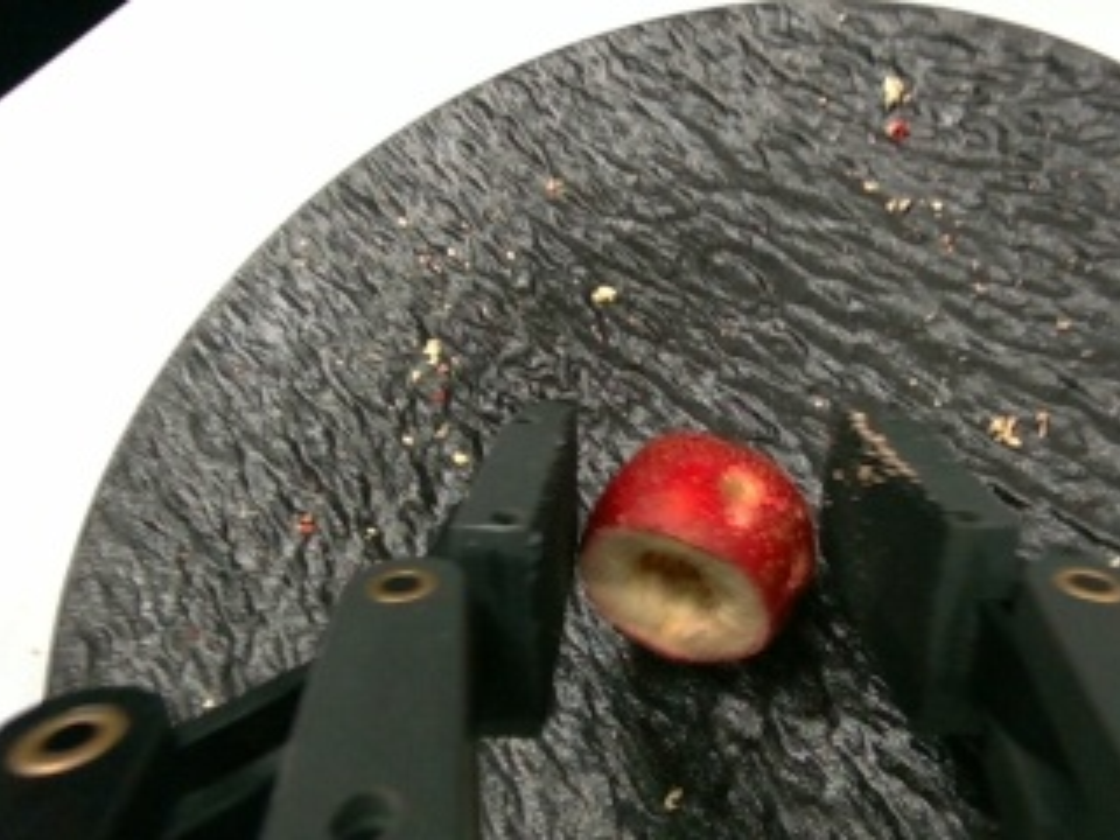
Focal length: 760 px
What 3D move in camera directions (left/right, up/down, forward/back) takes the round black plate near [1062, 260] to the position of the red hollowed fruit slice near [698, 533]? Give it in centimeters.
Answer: Left by 6 centimeters, down by 4 centimeters, back by 3 centimeters
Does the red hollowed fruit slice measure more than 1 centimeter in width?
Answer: Yes
